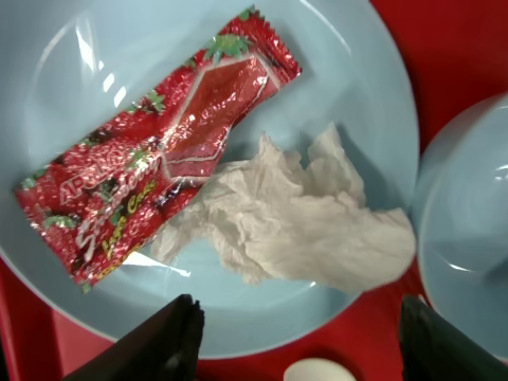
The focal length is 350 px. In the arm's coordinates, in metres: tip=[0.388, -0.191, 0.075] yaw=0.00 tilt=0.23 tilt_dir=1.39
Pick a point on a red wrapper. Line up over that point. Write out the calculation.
Red wrapper: at (103, 196)
Spot straight below the gripper: (294, 257)
Error right in the image ≈ -0.081 m
Error up in the image ≈ 0.018 m
Image right, in the arm's axes = (cos(yaw), sin(yaw)) = (cos(0.00), sin(0.00)) = (1.000, 0.000)
Image up, in the arm's axes = (-sin(yaw), cos(yaw)) = (0.000, 1.000)
Move = error right · image right + error up · image up = -0.081 · (1.000, 0.000) + 0.018 · (0.000, 1.000) = (-0.081, 0.018) m
New position = tip + move = (0.388, -0.191) + (-0.081, 0.018) = (0.307, -0.173) m
Distance to move = √((-0.081)² + 0.018²) = 0.083 m
Lined up before the move (within 0.02 m)? 0.083 ≥ 0.02, so no
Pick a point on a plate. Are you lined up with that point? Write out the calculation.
Plate: at (65, 58)
Spot straight below the gripper: (294, 257)
Error right in the image ≈ -0.095 m
Error up in the image ≈ 0.075 m
Image right, in the arm's axes = (cos(yaw), sin(yaw)) = (cos(0.00), sin(0.00)) = (1.000, 0.000)
Image up, in the arm's axes = (-sin(yaw), cos(yaw)) = (0.000, 1.000)
Move = error right · image right + error up · image up = -0.095 · (1.000, 0.000) + 0.075 · (0.000, 1.000) = (-0.095, 0.075) m
New position = tip + move = (0.388, -0.191) + (-0.095, 0.075) = (0.293, -0.116) m
Distance to move = √((-0.095)² + 0.075²) = 0.121 m
Lined up (within 0.02 m)? 0.121 ≥ 0.02, so no
